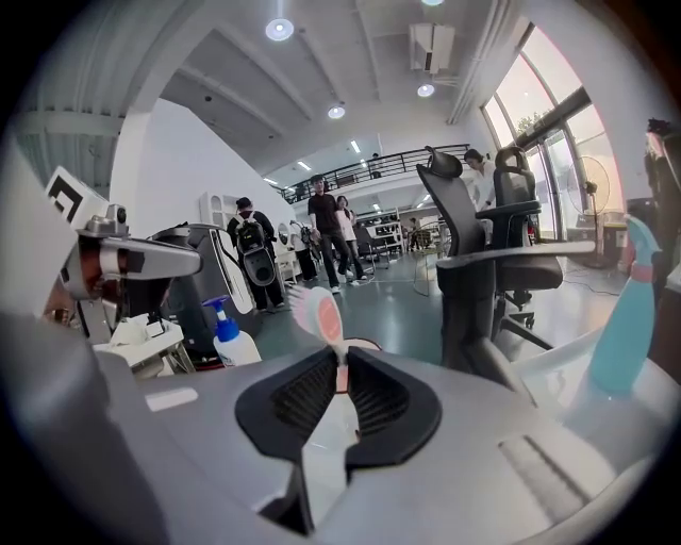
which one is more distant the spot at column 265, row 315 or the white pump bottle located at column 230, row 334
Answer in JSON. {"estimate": "spot at column 265, row 315"}
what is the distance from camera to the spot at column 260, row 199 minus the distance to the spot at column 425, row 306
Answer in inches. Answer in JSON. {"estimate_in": 69.6}
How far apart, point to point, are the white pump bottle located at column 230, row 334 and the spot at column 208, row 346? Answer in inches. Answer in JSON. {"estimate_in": 45.0}
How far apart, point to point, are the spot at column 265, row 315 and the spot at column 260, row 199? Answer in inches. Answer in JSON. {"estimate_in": 102.3}
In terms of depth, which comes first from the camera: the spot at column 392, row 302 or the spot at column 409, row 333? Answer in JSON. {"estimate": "spot at column 409, row 333"}
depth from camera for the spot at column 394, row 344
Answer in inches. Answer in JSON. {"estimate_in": 37.5}
